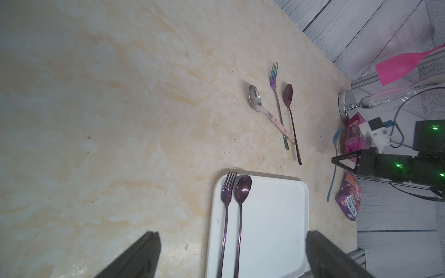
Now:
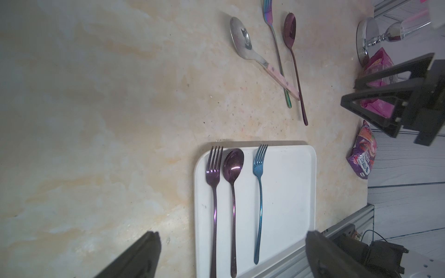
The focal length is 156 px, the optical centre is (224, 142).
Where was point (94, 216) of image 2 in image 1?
[141, 213]
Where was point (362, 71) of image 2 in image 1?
[344, 128]
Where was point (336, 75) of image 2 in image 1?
[324, 128]
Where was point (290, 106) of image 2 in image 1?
[287, 148]
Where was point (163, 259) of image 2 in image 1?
[181, 262]
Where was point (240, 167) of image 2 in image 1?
[248, 190]
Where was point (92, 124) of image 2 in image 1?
[153, 144]
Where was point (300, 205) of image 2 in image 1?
[294, 236]
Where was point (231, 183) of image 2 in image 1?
[240, 203]
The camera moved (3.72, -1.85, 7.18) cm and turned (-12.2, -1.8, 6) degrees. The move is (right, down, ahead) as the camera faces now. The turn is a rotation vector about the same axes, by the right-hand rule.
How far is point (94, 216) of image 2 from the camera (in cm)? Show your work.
Match in image 1: (141, 213)
Lens distortion: small
With the camera's turn undone = (141, 213) rotated by (12.2, 1.8, -6) degrees = (158, 182)
Disparity in x = 158 - 94 = 64 px
Pixels from centre = 158 - 224 = -66 px
Depth = (focal length * move right - pixels from centre * move ahead) / disparity = (156 * 3.72 - (-66) * 7.18) / 64 = (580.32 - (-473.88)) / 64 = 1054.2 / 64 = 16.5 cm
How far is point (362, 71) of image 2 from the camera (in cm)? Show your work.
Match in image 1: (344, 128)
Lens distortion: small
With the camera's turn undone = (344, 128) rotated by (12.2, 1.8, -6) degrees = (355, 78)
Disparity in x = 355 - 362 = -7 px, too small to triangulate
Depth: about 55.4 cm
